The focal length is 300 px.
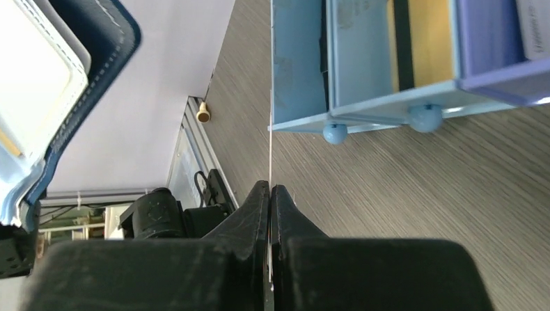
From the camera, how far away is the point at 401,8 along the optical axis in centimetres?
21.1

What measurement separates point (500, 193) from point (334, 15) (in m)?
0.148

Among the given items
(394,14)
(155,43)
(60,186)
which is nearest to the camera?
(394,14)

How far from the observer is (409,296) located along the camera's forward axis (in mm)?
30

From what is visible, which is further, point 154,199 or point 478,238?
point 154,199

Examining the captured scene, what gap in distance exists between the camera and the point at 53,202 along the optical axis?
0.682 m

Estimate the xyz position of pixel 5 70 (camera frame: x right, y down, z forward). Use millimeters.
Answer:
(-78, -24, 86)

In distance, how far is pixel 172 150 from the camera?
2.405 ft

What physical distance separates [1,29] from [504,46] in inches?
7.52

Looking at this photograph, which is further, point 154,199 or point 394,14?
point 154,199

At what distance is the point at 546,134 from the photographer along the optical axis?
0.159m

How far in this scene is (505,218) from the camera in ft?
0.573

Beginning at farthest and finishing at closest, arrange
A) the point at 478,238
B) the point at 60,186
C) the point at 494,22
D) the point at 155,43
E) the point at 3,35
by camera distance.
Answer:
the point at 60,186 > the point at 155,43 > the point at 478,238 > the point at 494,22 > the point at 3,35

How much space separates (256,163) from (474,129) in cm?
27.2

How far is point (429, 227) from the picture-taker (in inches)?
8.34

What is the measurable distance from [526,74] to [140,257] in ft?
0.438

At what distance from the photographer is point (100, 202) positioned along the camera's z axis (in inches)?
27.65

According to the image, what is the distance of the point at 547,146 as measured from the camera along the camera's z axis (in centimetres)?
15.9

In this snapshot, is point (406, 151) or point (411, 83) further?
point (406, 151)

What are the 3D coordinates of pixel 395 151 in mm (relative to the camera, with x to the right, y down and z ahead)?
(95, -3, 236)

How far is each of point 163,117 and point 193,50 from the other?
0.168 m

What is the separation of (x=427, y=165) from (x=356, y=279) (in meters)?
0.209

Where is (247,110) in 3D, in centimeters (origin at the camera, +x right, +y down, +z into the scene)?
(-4.0, -6.6, 43.7)
